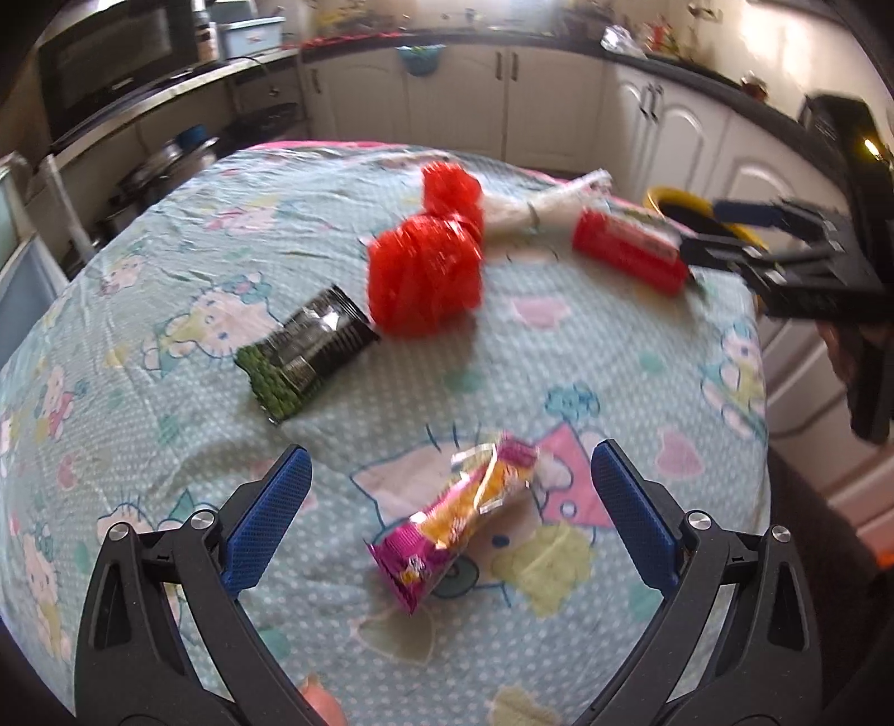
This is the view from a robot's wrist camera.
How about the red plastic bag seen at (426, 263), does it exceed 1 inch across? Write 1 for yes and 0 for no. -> 1
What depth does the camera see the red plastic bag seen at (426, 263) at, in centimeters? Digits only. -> 16.7
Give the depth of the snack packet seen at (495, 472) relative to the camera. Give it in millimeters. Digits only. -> 127
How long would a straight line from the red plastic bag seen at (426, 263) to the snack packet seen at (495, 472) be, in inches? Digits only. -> 4.1
